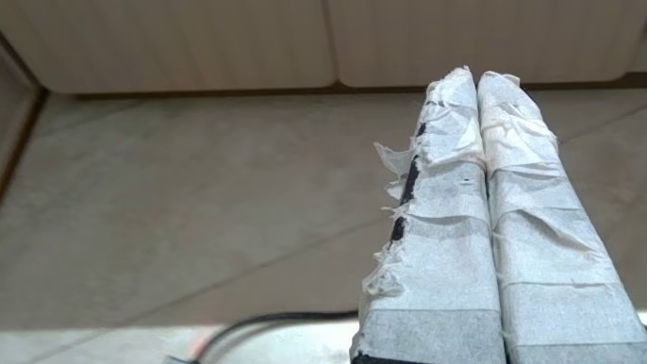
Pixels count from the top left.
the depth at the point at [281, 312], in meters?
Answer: 0.793 meters.
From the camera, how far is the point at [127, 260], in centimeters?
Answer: 86.3 centimeters.
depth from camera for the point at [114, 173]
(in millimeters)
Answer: 948 millimeters.
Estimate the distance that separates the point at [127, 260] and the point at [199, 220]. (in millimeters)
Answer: 101 millimeters.
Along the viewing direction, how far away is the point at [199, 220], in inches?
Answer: 34.8 inches.
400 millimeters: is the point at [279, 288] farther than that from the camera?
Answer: Yes.
